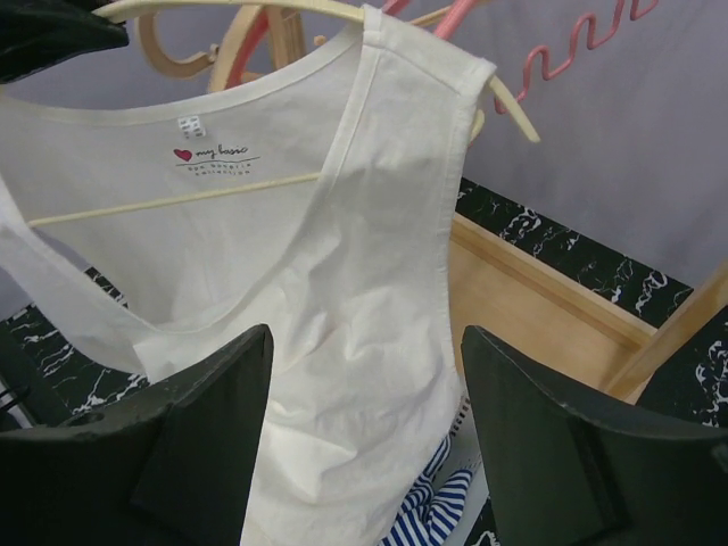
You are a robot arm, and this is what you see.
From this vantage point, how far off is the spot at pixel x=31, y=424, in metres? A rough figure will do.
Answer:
It's about 0.58 metres away.
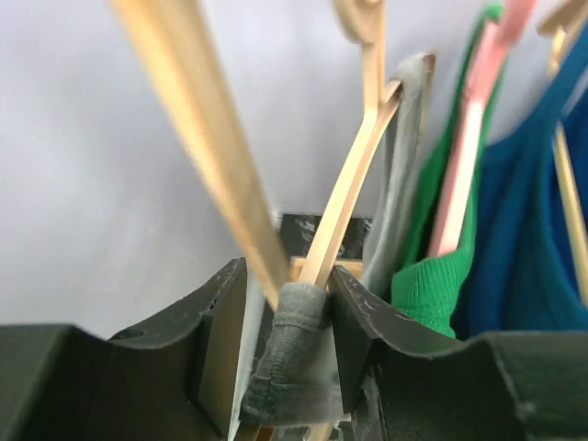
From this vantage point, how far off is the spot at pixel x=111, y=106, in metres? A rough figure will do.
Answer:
It's about 0.34 metres away.
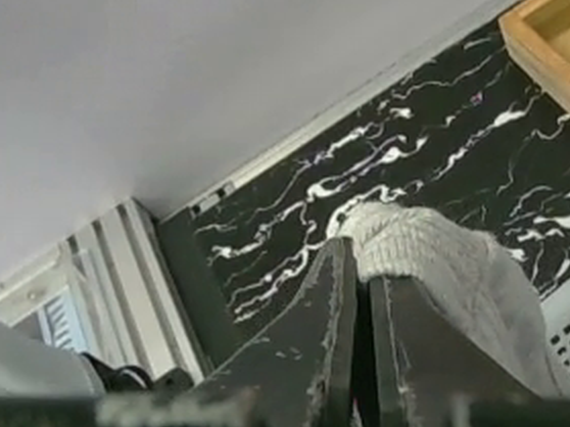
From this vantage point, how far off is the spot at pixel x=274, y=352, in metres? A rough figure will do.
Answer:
It's about 0.09 metres away.
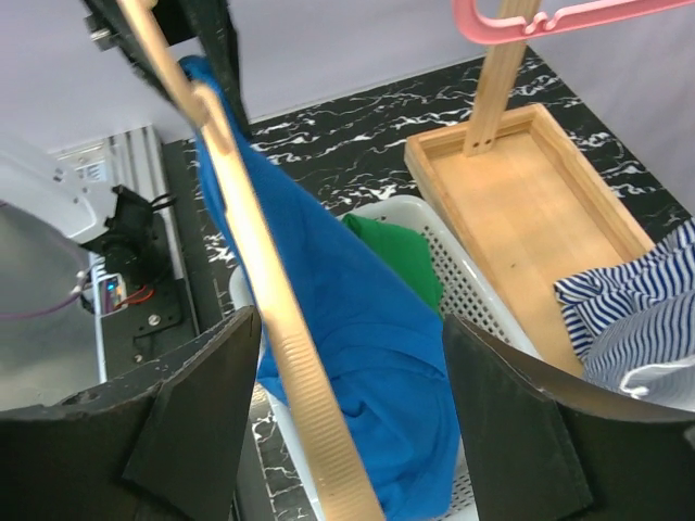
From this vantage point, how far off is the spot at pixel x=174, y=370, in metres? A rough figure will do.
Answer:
It's about 0.09 metres away.
